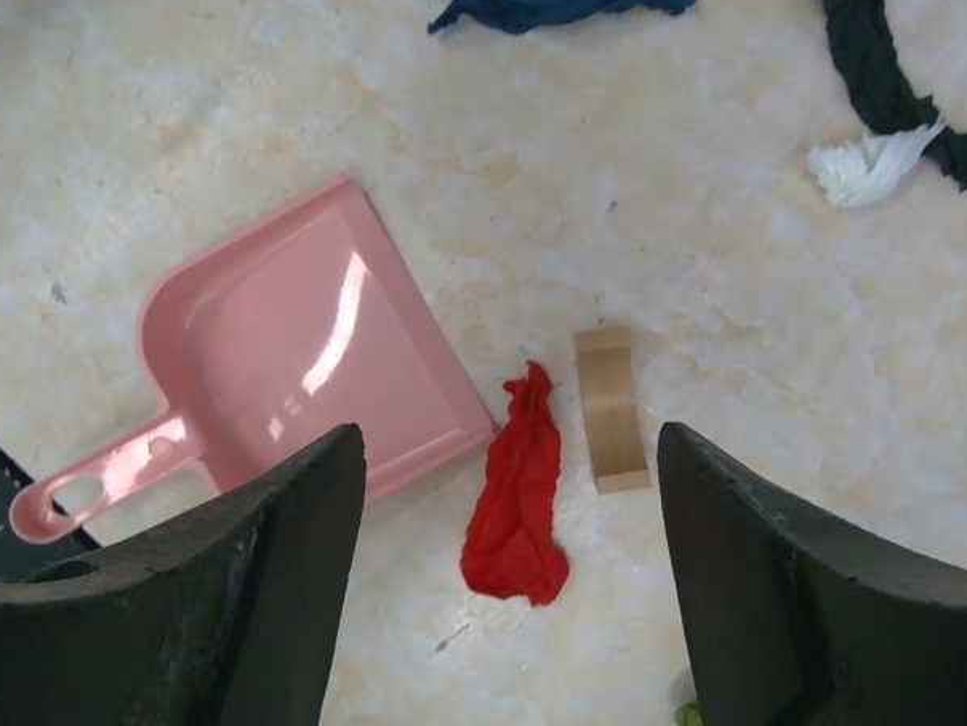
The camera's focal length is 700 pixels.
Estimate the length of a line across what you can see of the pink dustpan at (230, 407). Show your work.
Real size ≈ 20.5 cm
Endpoints: (14, 525), (423, 303)
Size in pixels = sqrt((423 - 14)^2 + (525 - 303)^2) = 465 px
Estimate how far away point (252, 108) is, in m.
0.341
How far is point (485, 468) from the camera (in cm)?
32.5
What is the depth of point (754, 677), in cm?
8.6
